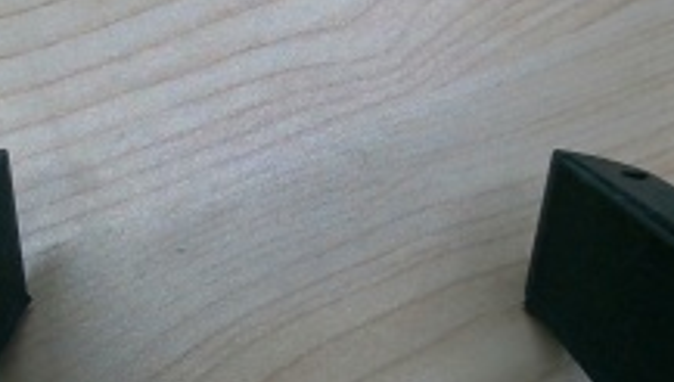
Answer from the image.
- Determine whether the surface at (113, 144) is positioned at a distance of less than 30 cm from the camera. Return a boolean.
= True
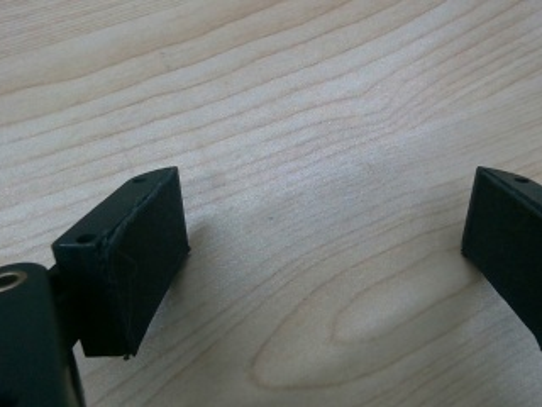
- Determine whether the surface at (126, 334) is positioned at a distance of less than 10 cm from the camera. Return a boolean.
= True
